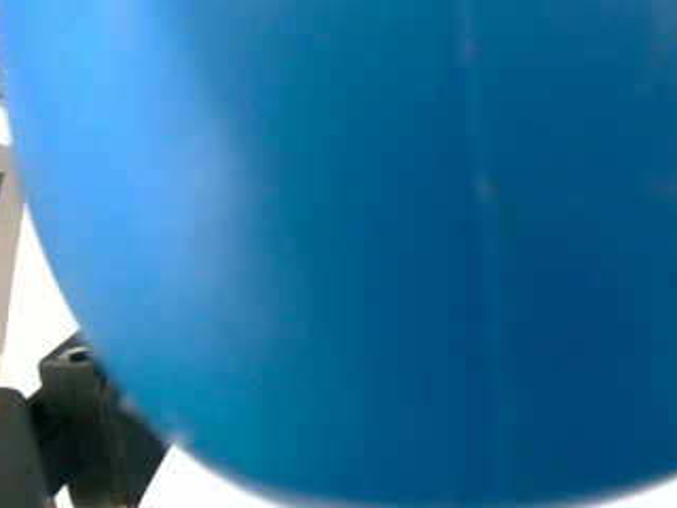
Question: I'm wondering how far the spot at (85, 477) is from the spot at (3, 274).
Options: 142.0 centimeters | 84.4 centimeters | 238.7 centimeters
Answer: 142.0 centimeters

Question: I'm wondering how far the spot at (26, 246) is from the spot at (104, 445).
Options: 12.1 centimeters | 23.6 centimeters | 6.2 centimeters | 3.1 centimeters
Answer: 23.6 centimeters

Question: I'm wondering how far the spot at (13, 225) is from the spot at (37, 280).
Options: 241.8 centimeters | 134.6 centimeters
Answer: 134.6 centimeters

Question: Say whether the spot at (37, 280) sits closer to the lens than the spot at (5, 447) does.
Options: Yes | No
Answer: No

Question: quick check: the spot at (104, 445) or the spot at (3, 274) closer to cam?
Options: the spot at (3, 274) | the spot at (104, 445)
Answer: the spot at (104, 445)

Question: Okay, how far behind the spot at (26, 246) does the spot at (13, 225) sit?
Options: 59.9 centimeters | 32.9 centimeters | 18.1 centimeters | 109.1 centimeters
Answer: 109.1 centimeters

